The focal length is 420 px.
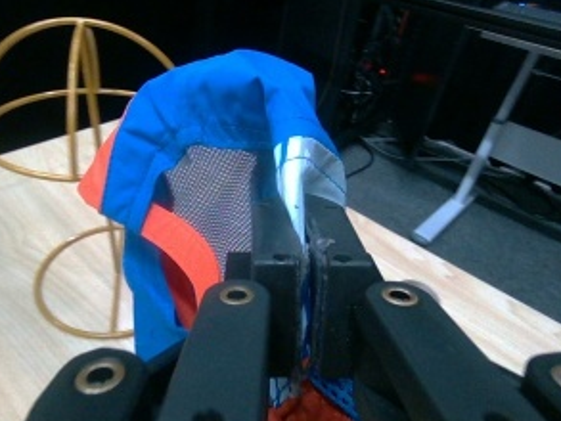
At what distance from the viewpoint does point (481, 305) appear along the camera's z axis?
48.3cm

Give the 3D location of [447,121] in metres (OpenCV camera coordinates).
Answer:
(0.762, -0.410, 1.967)

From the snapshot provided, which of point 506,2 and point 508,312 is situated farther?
point 506,2

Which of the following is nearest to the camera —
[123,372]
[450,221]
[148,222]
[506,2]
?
[123,372]

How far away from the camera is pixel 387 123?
7.355 feet

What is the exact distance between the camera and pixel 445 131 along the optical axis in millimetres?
1999

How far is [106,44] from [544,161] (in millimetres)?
1580

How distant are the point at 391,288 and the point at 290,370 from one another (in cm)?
2.7

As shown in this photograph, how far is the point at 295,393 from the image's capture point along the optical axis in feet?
0.28

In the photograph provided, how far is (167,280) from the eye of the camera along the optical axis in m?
0.14

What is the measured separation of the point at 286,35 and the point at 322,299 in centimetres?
154.7

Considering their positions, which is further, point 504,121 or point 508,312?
point 504,121

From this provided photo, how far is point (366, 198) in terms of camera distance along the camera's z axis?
1723mm

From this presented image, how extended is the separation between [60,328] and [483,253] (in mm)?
1517

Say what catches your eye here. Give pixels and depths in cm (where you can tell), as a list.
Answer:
- cap [221, 106]: 12.6 cm
- stand [79, 88]

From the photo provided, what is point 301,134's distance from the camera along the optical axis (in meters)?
0.11

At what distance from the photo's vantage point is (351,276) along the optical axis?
7.8 cm

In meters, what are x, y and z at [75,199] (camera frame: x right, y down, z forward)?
(-0.264, -0.014, 0.518)
